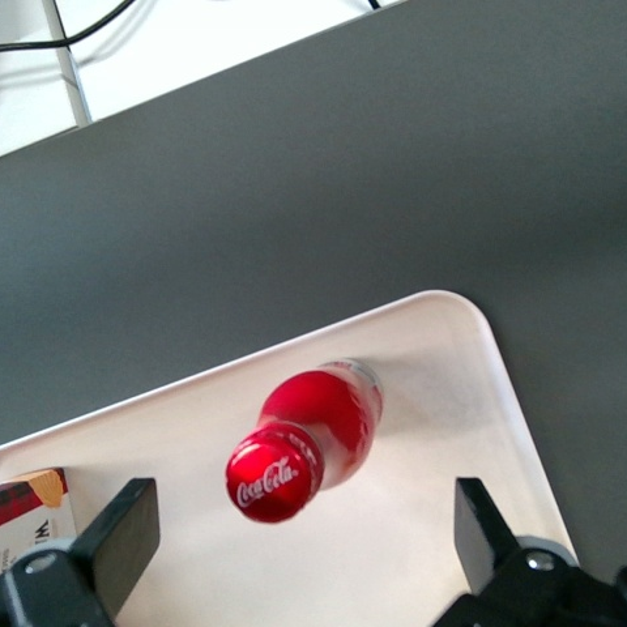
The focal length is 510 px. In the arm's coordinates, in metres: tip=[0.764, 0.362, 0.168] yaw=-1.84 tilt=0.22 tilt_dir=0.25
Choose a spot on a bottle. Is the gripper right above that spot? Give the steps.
Bottle: pixel (307, 443)
Where the gripper would land: (301, 487)
Error right in the picture ≈ 0.002 m
Error up in the picture ≈ 0.013 m
Picture right, in the arm's axes = (cos(yaw), sin(yaw)) = (cos(-1.84), sin(-1.84)) = (-0.266, -0.964)
Picture up, in the arm's axes = (-sin(yaw), cos(yaw)) = (0.964, -0.266)
Move = error right × picture right + error up × picture up = 0.002 × (-0.266, -0.964) + 0.013 × (0.964, -0.266) = (0.012, -0.005) m
Target = tip + move = (0.764, 0.362) + (0.012, -0.005) = (0.776, 0.357) m
Length of the move = √(0.012² + (-0.005)²) = 0.013 m
Lined up (within 0.02 m)? 0.013 < 0.02, so yes
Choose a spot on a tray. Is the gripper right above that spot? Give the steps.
Tray: pixel (470, 393)
Where the gripper would land: (301, 487)
Error right in the picture ≈ 0.077 m
Error up in the picture ≈ 0.012 m
Picture right, in the arm's axes = (cos(yaw), sin(yaw)) = (cos(-1.84), sin(-1.84)) = (-0.266, -0.964)
Picture up, in the arm's axes = (-sin(yaw), cos(yaw)) = (0.964, -0.266)
Move = error right × picture right + error up × picture up = 0.077 × (-0.266, -0.964) + 0.012 × (0.964, -0.266) = (-0.009, -0.077) m
Target = tip + move = (0.764, 0.362) + (-0.009, -0.077) = (0.755, 0.285) m
Length of the move = √((-0.009)² + (-0.077)²) = 0.078 m
Lined up (within 0.02 m)? 0.078 ≥ 0.02, so no
